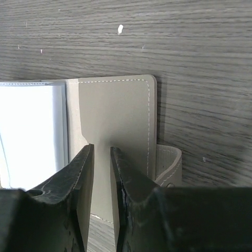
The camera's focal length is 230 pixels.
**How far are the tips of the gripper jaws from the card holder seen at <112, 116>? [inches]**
1.0

